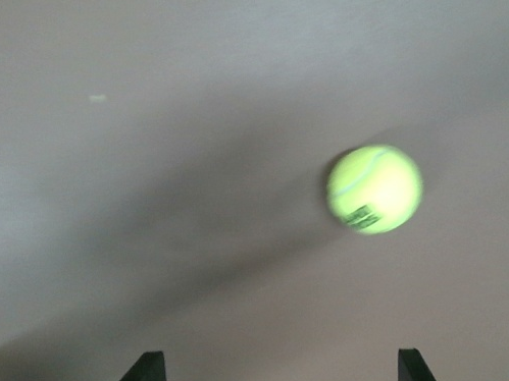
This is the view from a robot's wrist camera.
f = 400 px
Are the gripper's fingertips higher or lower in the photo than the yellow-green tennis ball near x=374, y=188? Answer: Lower.
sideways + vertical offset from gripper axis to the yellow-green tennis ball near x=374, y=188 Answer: Right by 60 mm; up by 63 mm.
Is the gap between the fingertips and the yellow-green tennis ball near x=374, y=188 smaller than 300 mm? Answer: Yes.
